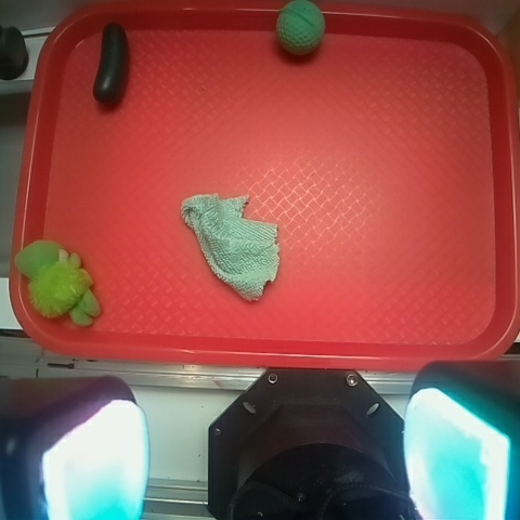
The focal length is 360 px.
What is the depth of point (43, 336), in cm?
28.1
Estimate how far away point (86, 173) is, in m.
0.306
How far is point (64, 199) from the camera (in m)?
0.304
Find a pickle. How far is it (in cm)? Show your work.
Location: (109, 64)
Edge pixels: (99, 63), (128, 68)
Size in pixels = √((128 − 99)² + (68 − 63)²) = 29 px
Real size ≈ 2.4 cm
Distance from the camera = focal length × real size ÷ size in pixels = 360 × 2.4 ÷ 29 = 29.8 cm
